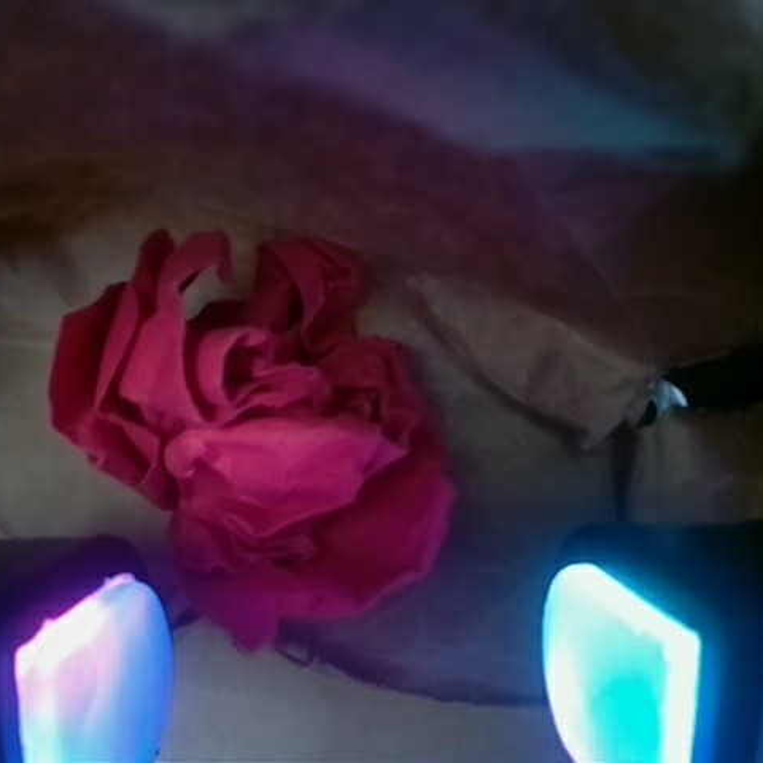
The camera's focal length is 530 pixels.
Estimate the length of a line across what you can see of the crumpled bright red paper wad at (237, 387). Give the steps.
Real span ≈ 5.8 cm
Endpoints: (137, 258), (395, 589)
Span in the image = √((395 - 137)² + (589 - 258)²) = 420 px
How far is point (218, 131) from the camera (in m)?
0.078
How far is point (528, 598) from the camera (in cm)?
9.1
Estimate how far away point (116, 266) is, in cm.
10.7
